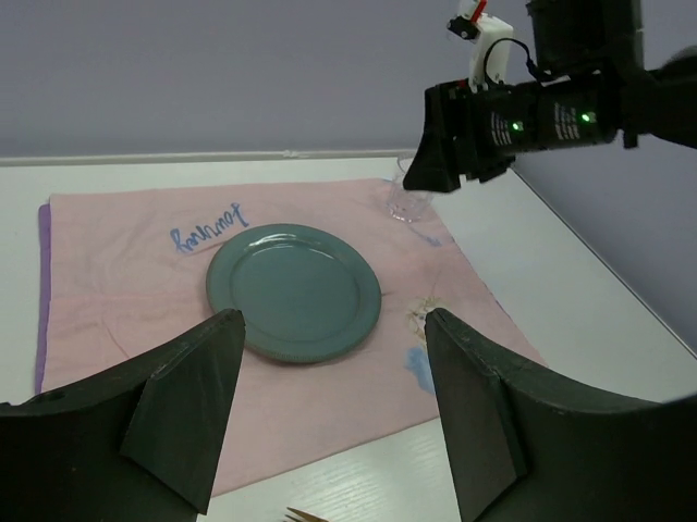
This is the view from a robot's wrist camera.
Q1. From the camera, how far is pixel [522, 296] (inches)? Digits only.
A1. 25.9

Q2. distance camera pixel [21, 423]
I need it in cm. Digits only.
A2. 4.9

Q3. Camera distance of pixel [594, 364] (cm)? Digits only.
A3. 60.2

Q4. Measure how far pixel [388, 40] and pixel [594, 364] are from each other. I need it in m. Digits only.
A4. 0.588

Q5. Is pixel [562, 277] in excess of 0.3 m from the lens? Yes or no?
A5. Yes.

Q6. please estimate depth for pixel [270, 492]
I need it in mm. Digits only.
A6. 388

